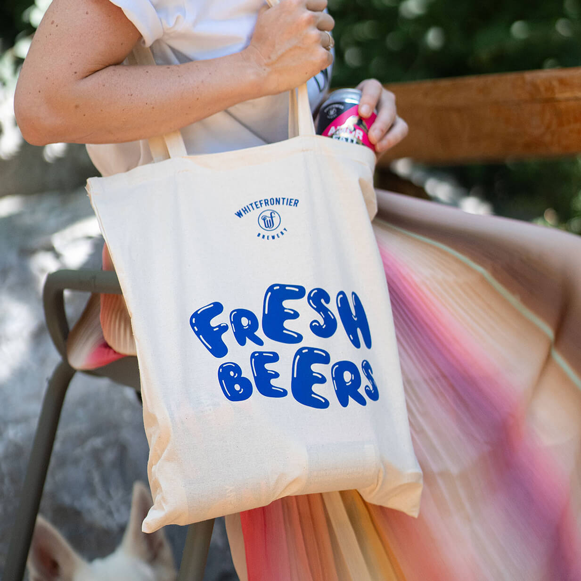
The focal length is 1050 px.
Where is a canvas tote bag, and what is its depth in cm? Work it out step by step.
Pixel: (261, 326)
Endpoints: (223, 155), (296, 493)
Size in pixels = √((296 - 223)² + (493 - 155)²) = 346 px
Physical size ≈ 37.5 cm
Depth = focal length · physical size / size in pixels = 1050 · 37.5 / 346 = 113.8 cm
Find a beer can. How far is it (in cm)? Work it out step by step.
Pixel: (344, 118)
Endpoints: (327, 98), (373, 150)
Size in pixels = √((373 - 327)² + (150 - 98)²) = 69 px
Physical size ≈ 8.8 cm
Depth = focal length · physical size / size in pixels = 1050 · 8.8 / 69 = 133.9 cm
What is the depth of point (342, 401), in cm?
111.6
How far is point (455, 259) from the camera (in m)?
1.353
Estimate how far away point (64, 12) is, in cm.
115.3
